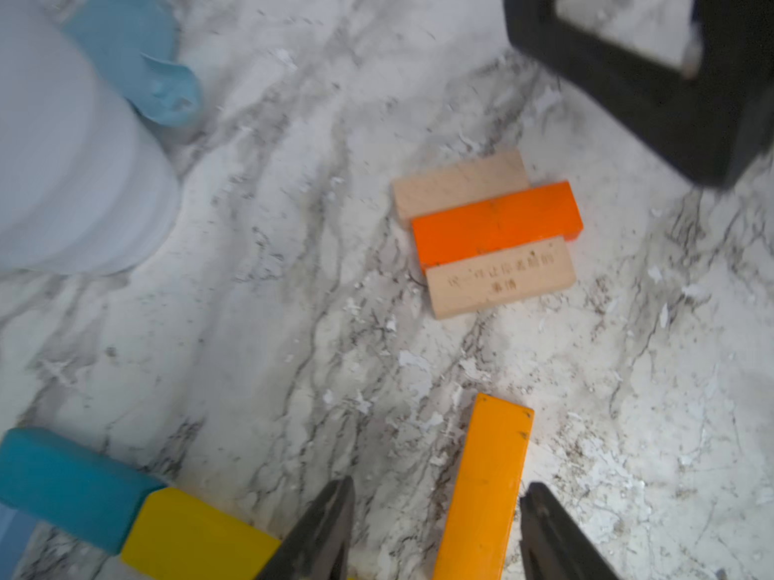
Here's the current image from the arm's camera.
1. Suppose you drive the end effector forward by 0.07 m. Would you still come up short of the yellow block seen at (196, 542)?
Nope
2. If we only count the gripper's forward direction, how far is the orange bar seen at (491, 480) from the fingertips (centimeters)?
Approx. 4.1 cm
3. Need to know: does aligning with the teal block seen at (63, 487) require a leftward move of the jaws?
Yep
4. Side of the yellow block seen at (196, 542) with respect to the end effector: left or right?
Left
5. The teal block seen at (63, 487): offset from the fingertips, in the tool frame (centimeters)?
18.4 cm to the left / 6.4 cm down / 4.9 cm forward
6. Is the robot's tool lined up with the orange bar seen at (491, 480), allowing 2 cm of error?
Nope
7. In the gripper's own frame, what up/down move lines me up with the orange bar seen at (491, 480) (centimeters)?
4.9 cm down
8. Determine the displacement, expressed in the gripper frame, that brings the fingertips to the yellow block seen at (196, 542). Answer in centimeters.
10.7 cm to the left / 7.1 cm down / 2.8 cm forward
